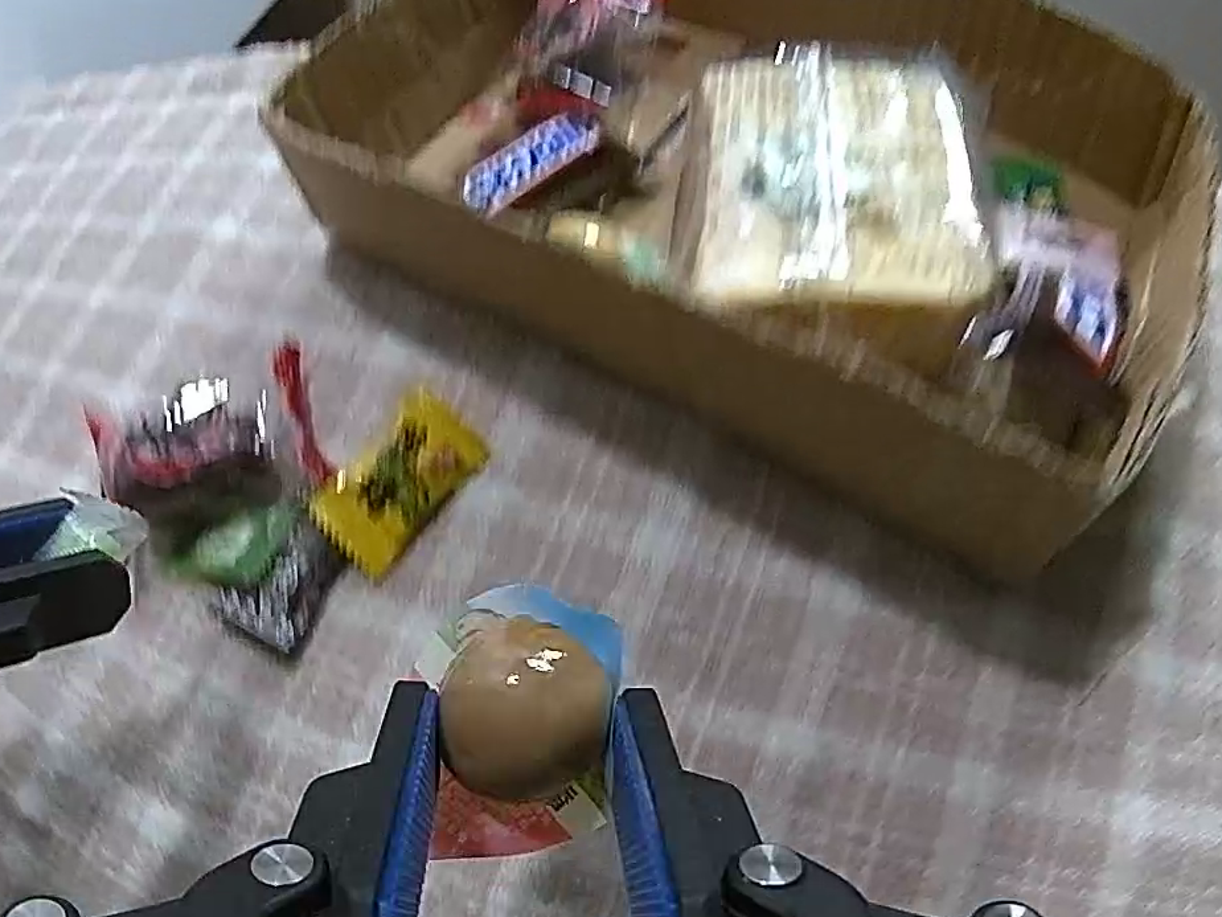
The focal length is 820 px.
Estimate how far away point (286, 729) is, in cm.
20.1
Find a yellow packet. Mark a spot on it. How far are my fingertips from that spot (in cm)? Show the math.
Where the fingertips would meet: pixel (519, 728), depth ≈ 12.9 cm
Yellow packet: pixel (380, 499), depth ≈ 21.6 cm
Ahead = object depth − fingertip depth = 21.6 − 12.9 = 8.7 cm
Right of the fingertips ≈ -3.6 cm
Down from the fingertips ≈ -3.8 cm
Distance = √(ahead² + right² + down²) = √(8.7² + (-3.6)² + (-3.8)²) = 10.2 cm
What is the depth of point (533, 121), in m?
0.25
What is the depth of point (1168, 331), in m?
0.14
